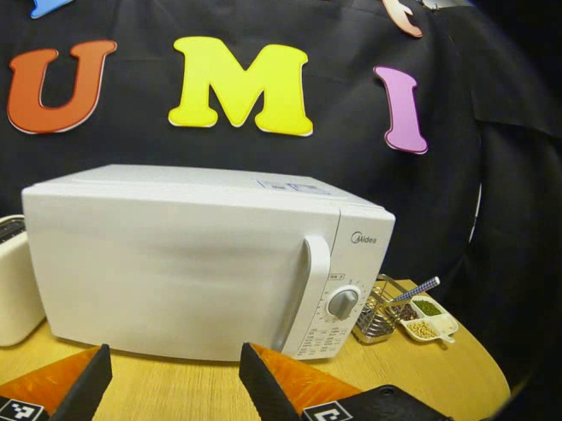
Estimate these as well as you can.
Give the depth of pixel (x=392, y=262) relative to the camera. I need it in m. Answer in a sentence. The distance between the camera and pixel (x=392, y=262) comes out to 0.80 m.
I need to know: is pixel (x=172, y=332) over 0.1 m from the camera? Return a boolean. true
Please report the distance between the lens and pixel (x=85, y=179). I need it in m. Tell me briefly. The camera is separated from pixel (x=85, y=179) by 0.25 m.
